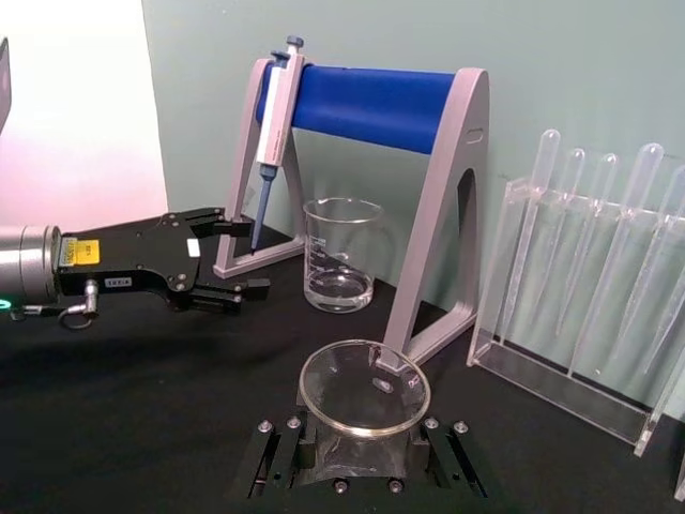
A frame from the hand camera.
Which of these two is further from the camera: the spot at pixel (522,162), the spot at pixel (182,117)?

The spot at pixel (182,117).

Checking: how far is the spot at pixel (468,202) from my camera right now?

0.403 meters.

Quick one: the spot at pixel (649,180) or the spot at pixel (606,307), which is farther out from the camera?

The spot at pixel (606,307).

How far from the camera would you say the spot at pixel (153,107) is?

0.960 meters.

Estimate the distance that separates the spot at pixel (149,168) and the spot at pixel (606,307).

0.970 meters.

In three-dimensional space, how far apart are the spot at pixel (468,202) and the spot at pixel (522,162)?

0.070 meters.

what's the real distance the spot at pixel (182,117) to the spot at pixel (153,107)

0.130 meters.

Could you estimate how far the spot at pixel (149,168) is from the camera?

1.004 meters.

